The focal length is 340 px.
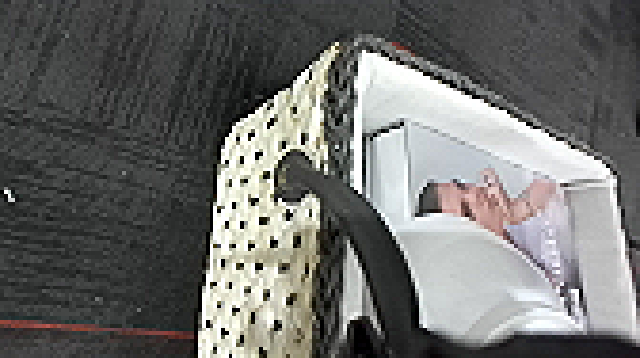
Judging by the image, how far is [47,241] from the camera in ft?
1.01

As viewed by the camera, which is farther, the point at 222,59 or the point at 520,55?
the point at 520,55

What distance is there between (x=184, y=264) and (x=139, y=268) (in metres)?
0.04

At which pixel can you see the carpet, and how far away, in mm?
(104,142), 330 mm

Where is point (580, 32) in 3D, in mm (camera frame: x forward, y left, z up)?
(787, -617, 364)

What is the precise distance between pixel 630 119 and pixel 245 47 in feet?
3.61

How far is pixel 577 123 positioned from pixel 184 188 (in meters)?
0.90

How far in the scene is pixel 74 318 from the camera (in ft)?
1.05

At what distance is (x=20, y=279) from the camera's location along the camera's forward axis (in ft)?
0.98

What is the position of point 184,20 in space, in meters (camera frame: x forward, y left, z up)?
(0.365, 0.140, 0.180)

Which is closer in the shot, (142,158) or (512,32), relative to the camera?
(142,158)

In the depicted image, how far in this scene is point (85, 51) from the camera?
0.32m

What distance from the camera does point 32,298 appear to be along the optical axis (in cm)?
30.3

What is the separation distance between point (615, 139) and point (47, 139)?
121.4 cm

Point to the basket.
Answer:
(276, 257)

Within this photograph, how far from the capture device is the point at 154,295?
354 mm

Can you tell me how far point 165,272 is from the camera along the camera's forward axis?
36.0 centimetres

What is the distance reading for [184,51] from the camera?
0.36 m

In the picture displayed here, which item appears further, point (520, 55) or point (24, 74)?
point (520, 55)
